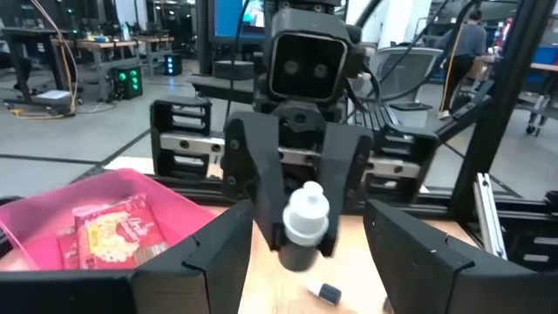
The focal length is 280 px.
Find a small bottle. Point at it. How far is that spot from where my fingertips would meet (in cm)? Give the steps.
Where the fingertips would meet: pixel (307, 209), depth ≈ 11.0 cm
Small bottle: pixel (307, 209), depth ≈ 10.6 cm
Ahead = object depth − fingertip depth = 10.6 − 11.0 = -0.4 cm
Right of the fingertips ≈ 0.0 cm
Down from the fingertips ≈ 0.0 cm
Straight-line distance = √(ahead² + right² + down²) = √((-0.4)² + 0.0² + 0.0²) = 0.4 cm
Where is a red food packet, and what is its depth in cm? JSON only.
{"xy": [120, 241], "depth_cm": 37.8}
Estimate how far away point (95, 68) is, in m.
3.969
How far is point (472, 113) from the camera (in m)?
0.452
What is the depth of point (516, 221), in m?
0.525
